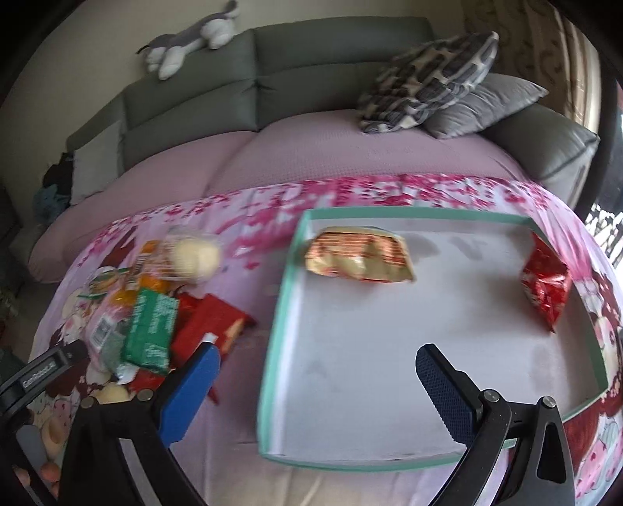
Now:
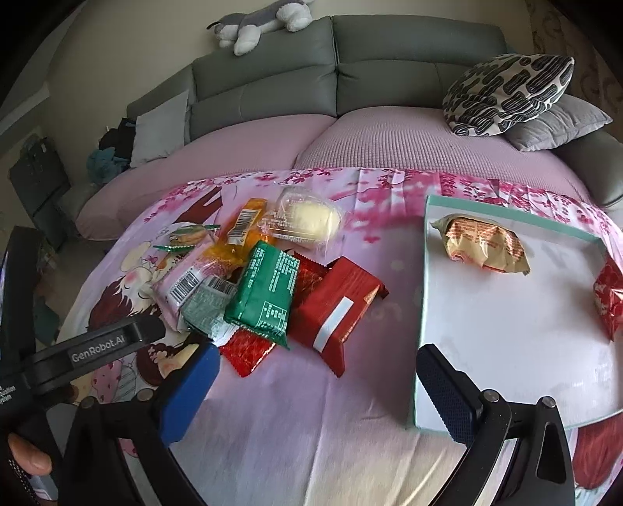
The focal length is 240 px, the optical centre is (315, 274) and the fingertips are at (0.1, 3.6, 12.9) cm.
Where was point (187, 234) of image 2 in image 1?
[102, 281]
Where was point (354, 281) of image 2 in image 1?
[217, 316]
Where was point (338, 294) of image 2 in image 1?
[202, 331]
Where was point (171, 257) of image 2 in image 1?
[94, 303]
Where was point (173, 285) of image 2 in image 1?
[93, 331]
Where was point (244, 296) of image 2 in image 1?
[130, 340]
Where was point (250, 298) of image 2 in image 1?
[134, 341]
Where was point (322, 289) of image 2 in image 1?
[190, 327]
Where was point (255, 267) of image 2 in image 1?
[138, 313]
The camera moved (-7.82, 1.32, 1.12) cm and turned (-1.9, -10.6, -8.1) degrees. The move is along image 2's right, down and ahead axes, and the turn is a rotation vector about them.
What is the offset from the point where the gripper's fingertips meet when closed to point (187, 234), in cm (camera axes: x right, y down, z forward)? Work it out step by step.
In image 1: (102, 281)
Lens distortion: too large to triangulate
Depth ≈ 26.2 cm
Right of the camera ≈ -15.8 cm
Down from the camera ≈ -5.0 cm
From the fingertips = (right, down, depth) - fingertips = (-15.8, -5.0, 26.2) - (0.1, 3.6, 12.9) = (-15.9, -8.6, 13.3) cm
Between the fingers? no
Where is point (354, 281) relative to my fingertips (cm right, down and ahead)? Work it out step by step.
In image 1: (217, 316)
Lens distortion: too large to triangulate
Depth ≈ 18.4 cm
Right of the camera = (x - centre x) × depth / focal length = (354 - 315) × 18.4 / 240 = 3.0 cm
Down from the camera = (y - centre y) × depth / focal length = (281 - 274) × 18.4 / 240 = 0.5 cm
From the fingertips = (right, down, depth) - fingertips = (3.0, 0.5, 18.4) - (0.1, 3.6, 12.9) = (2.9, -3.1, 5.5) cm
Between the fingers? no
